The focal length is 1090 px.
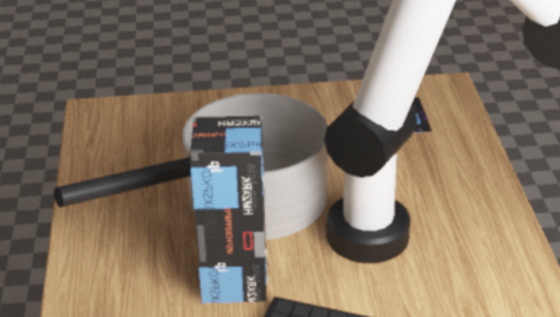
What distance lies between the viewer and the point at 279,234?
1253 millimetres

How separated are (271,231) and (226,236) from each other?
0.139 m

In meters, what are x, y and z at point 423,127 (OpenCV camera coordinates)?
(0.189, -0.041, 1.436)

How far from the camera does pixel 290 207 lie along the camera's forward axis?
1.236 m

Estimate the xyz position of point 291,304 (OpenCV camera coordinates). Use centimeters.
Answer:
(1.2, 15.2, 113.9)

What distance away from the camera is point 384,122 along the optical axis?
112.0cm

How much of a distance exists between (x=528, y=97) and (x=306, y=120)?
1663 millimetres

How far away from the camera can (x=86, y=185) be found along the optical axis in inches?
45.11

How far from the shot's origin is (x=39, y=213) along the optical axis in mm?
2499

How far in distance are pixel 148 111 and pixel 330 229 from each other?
382 millimetres

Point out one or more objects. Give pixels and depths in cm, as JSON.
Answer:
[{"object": "box", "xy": [229, 208], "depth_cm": 109.5}]

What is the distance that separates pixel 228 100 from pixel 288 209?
174 mm

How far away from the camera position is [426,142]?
4.623 ft

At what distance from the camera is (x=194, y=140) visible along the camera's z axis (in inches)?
42.28

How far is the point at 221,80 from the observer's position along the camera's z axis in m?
2.969
